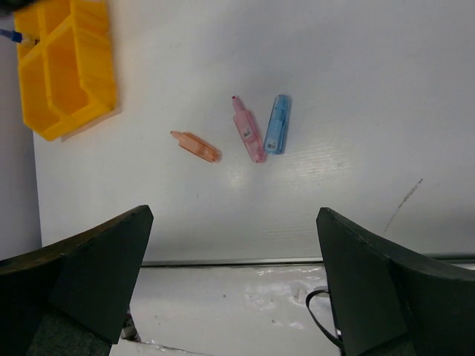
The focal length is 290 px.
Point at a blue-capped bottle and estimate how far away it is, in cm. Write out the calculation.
Location: (276, 136)
Edges: (273, 153), (283, 94)
Apparent size = √((283 − 273)² + (153 − 94)²) = 60 px
Physical size ≈ 8.4 cm
Depth = focal length × physical size / apparent size = 290 × 8.4 / 60 = 40.6 cm
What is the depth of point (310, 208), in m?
0.40
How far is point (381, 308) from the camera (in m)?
0.08
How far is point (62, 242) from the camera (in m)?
0.10
